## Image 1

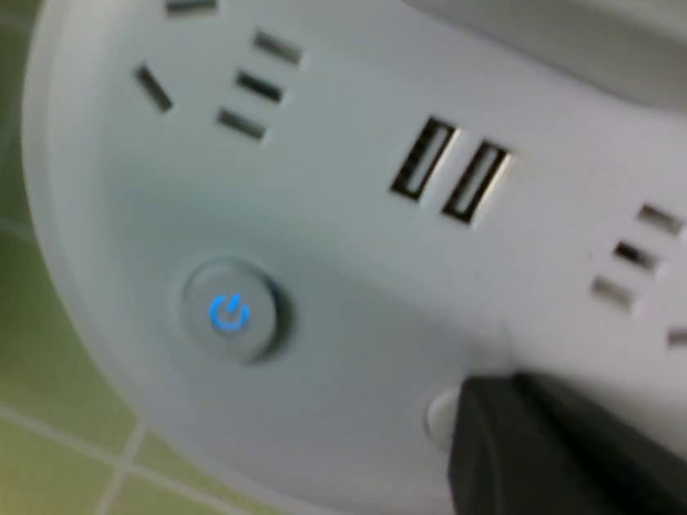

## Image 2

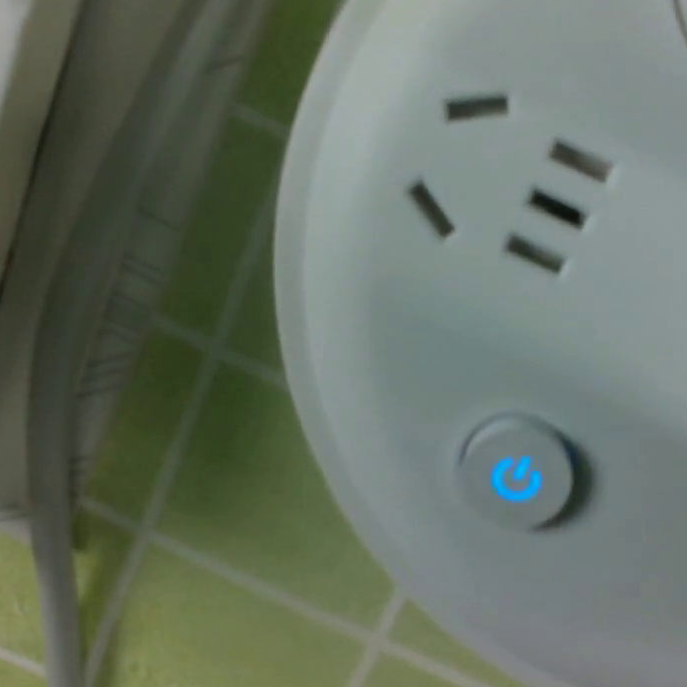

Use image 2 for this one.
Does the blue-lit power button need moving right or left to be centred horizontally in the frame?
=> Left.
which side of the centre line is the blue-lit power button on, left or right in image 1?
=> Left.
